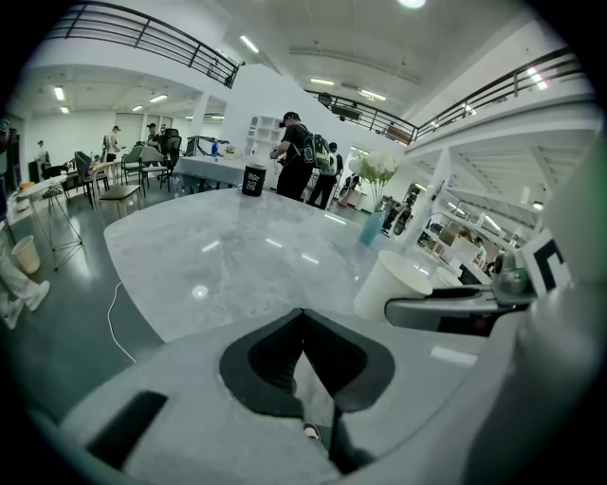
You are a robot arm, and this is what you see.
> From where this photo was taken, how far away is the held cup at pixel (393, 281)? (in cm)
It's about 12.1 centimeters away.
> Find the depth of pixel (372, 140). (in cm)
Roughly 383.6 centimeters.
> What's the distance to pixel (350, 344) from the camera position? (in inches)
It's 2.4 inches away.
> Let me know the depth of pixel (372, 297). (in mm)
Roughly 140 millimeters from the viewpoint.
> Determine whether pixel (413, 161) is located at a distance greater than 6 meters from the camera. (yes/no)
no
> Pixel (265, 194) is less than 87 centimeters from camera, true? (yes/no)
yes
